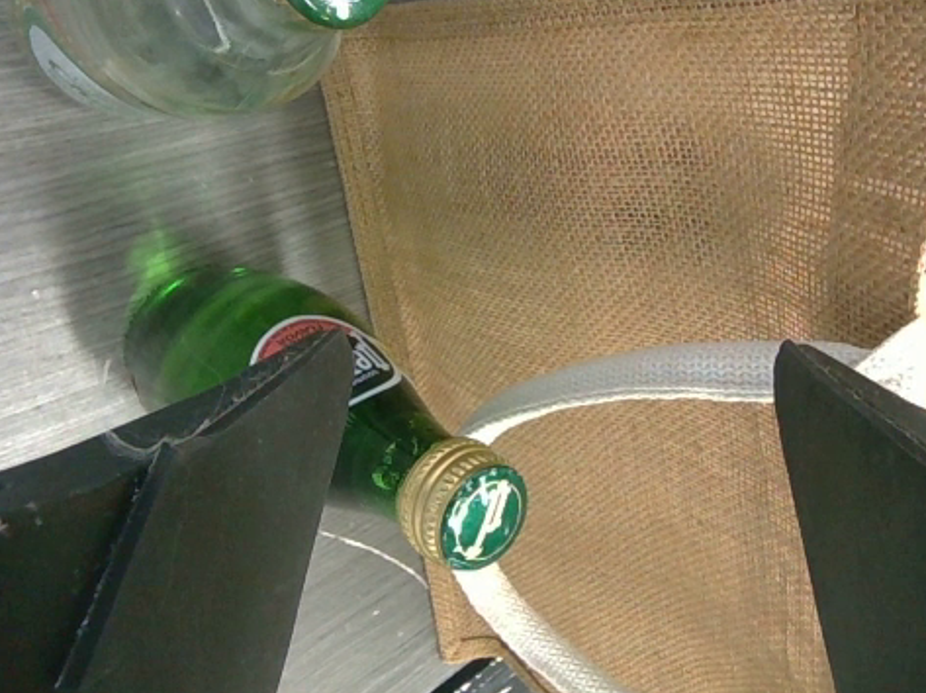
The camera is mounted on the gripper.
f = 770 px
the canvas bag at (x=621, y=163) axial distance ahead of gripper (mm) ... 87
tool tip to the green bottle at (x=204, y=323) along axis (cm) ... 5.2
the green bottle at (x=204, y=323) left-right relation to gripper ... left
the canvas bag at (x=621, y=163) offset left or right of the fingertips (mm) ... 17 right
